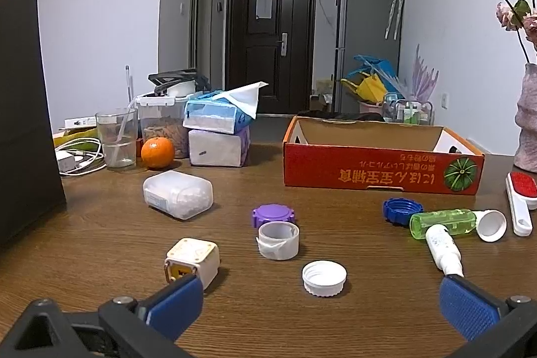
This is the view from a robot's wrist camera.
Q1. Numbering them 1 and 2 from the right in this photo, which gets number 1, the purple lid or the blue cap @ 397,210? Format: JSON
A1. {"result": "the blue cap"}

Q2. Leaving out the nearer of the blue cap @ 397,210 and the white cap @ 325,277 to the camera, is the blue cap @ 397,210 the one left? Format: JSON
A2. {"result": "yes"}

Q3. In a swap of the blue cap @ 397,210 and the purple lid, is the purple lid's trip across the image toward the right or left? Format: JSON
A3. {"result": "right"}

Q4. If someone wrongly assumed the white cap @ 325,277 and the blue cap @ 397,210 were equally far from the camera, would they overestimate or underestimate how big the white cap @ 325,277 is compared with the blue cap @ 397,210? Format: JSON
A4. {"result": "overestimate"}

